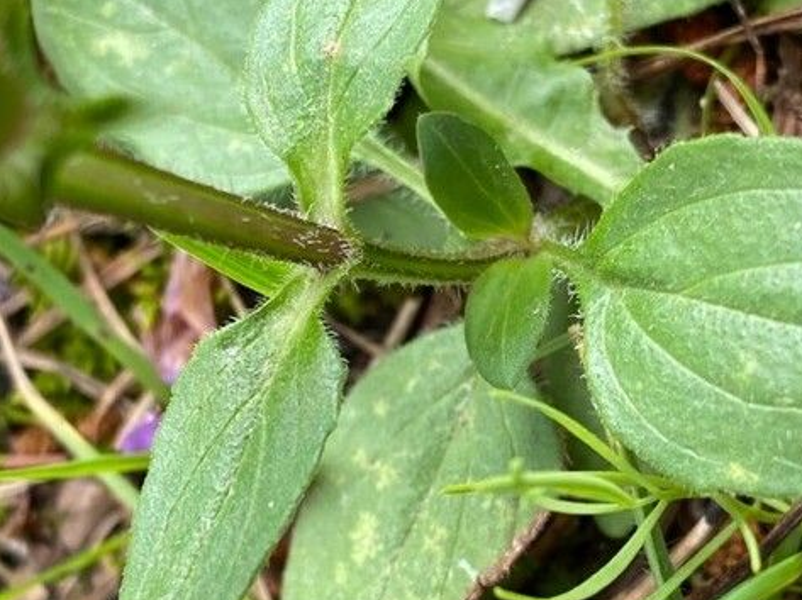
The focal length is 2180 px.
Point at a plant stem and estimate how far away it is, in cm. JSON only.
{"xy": [239, 222], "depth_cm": 14.9}
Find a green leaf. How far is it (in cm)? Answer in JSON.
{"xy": [216, 500], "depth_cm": 15.8}
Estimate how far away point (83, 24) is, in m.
0.209
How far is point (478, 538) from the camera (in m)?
0.183
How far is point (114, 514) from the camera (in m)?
0.222
